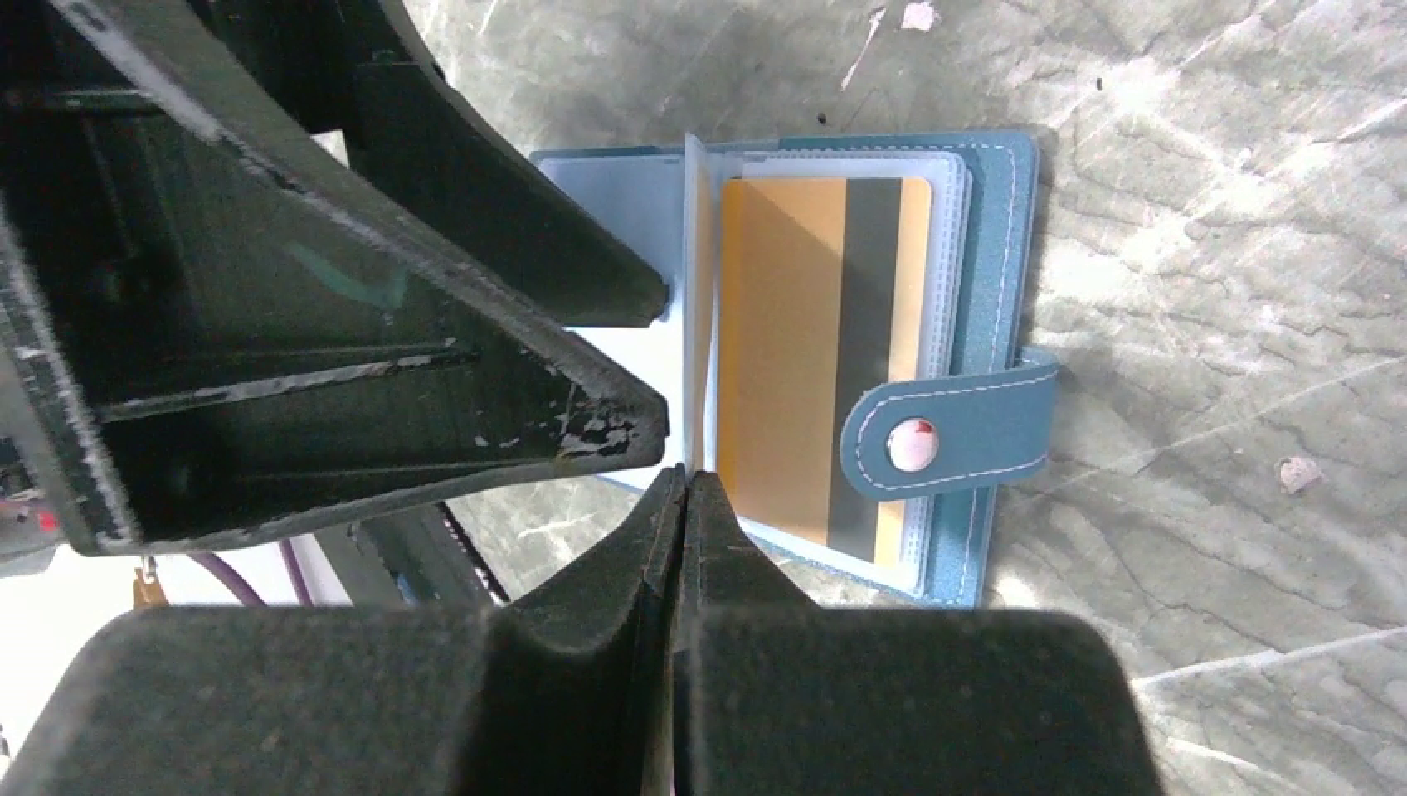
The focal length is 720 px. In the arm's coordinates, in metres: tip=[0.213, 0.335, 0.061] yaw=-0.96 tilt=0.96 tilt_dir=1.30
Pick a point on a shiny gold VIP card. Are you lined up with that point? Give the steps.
Shiny gold VIP card: pixel (823, 249)
Spot straight below the gripper: (795, 451)
Gap right in the image ~ 0.008 m
Gap up in the image ~ 0.048 m
Image right, in the arm's axes = (cos(yaw), sin(yaw)) = (cos(-0.96), sin(-0.96)) = (0.574, -0.819)
Image up, in the arm's axes = (-sin(yaw), cos(yaw)) = (0.819, 0.574)
Move = gap right * image right + gap up * image up = 0.008 * (0.574, -0.819) + 0.048 * (0.819, 0.574) = (0.044, 0.021) m
New position = tip + move = (0.213, 0.335) + (0.044, 0.021) = (0.257, 0.356) m
Distance to move = sqrt(0.044**2 + 0.021**2) = 0.049 m
Lined up (within 0.02 m)? 0.049 >= 0.02, so no
